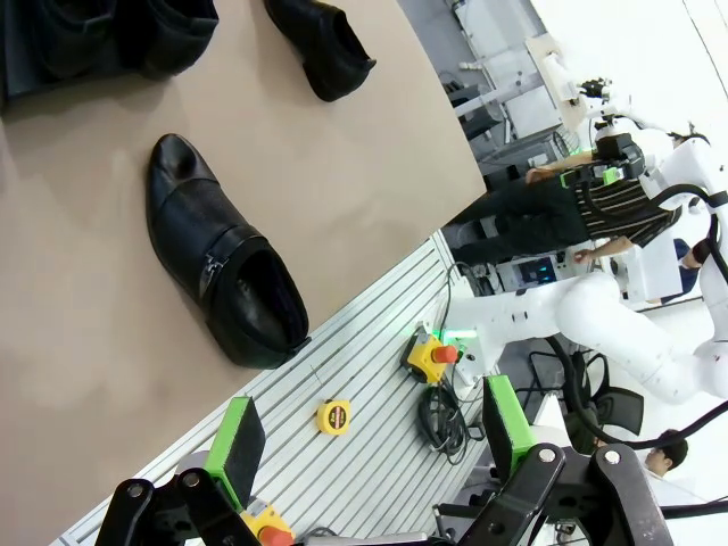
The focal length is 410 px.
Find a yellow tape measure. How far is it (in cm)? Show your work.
Pixel: (332, 418)
Edges: (332, 399), (332, 435)
Size in pixels = 435 - 399 = 36 px
Actual size: about 6.1 cm
Distance = focal length * actual size / size in pixels = 410 * 6.1 / 36 = 69.5 cm
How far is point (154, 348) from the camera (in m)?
0.377
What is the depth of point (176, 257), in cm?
37.7
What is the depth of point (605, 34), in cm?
272.9
